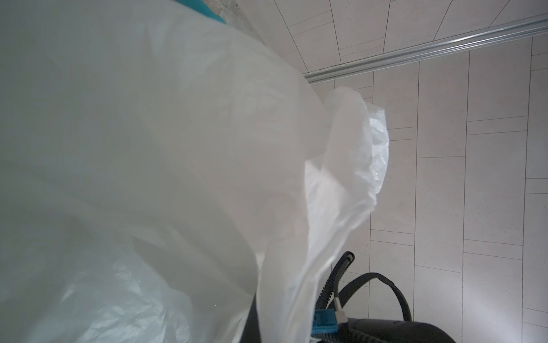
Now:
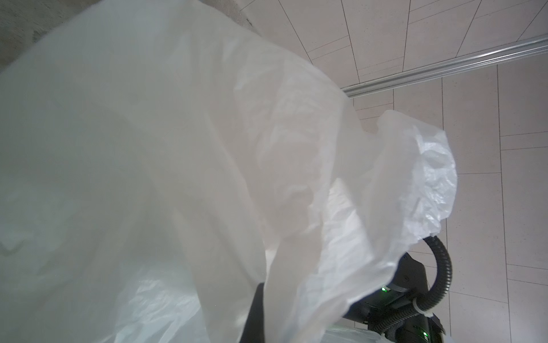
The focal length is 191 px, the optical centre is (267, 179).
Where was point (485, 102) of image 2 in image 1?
[456, 88]
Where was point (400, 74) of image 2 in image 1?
[381, 56]
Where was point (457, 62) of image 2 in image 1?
[434, 46]
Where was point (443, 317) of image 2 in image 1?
[407, 289]
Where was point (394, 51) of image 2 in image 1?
[375, 31]
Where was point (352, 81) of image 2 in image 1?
[333, 62]
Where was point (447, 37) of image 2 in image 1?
[427, 19]
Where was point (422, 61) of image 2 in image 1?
[402, 43]
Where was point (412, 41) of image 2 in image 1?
[394, 20]
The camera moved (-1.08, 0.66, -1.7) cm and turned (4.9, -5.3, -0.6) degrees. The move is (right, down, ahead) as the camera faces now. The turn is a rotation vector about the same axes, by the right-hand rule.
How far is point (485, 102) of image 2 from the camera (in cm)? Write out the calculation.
In image 1: (456, 88)
Lens distortion: small, but non-square pixels can throw off triangulation
Depth by eye ≈ 60.3 cm
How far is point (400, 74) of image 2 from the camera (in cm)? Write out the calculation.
In image 1: (381, 56)
Lens distortion: small, but non-square pixels can throw off triangulation
Depth by eye ≈ 67.4 cm
